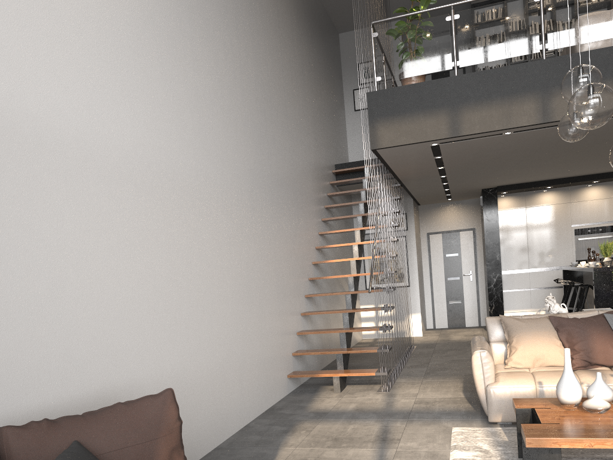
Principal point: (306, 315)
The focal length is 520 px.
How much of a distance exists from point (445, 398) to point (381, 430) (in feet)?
3.98

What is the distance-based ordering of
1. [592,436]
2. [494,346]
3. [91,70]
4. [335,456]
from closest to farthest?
1. [592,436]
2. [91,70]
3. [335,456]
4. [494,346]

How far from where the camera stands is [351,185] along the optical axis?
9244 millimetres

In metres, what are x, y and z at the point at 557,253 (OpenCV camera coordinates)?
(4.54, -1.13, 9.49)

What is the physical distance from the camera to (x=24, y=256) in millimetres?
2600

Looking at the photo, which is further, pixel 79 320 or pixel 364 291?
pixel 364 291

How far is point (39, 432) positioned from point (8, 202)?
118 cm

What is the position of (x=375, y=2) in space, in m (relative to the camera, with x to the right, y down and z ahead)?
(0.92, -4.14, 6.95)

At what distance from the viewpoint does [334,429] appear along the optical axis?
15.1ft

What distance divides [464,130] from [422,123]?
43 centimetres

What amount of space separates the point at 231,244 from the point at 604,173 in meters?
7.07

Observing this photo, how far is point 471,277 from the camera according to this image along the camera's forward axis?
10950 mm

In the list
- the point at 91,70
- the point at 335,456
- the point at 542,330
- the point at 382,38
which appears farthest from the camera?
the point at 382,38

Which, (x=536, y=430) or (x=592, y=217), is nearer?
(x=536, y=430)

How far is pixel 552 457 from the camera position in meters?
3.14

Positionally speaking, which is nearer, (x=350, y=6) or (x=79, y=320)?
(x=79, y=320)

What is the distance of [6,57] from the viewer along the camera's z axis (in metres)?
2.57

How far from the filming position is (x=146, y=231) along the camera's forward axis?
362 cm

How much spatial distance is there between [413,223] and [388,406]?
569cm

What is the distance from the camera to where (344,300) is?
9.21 m

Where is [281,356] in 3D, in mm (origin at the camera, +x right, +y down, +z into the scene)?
(-291, 473, 5997)

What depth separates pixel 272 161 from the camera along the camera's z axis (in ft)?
20.0

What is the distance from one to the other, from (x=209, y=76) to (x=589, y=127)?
3.23 m
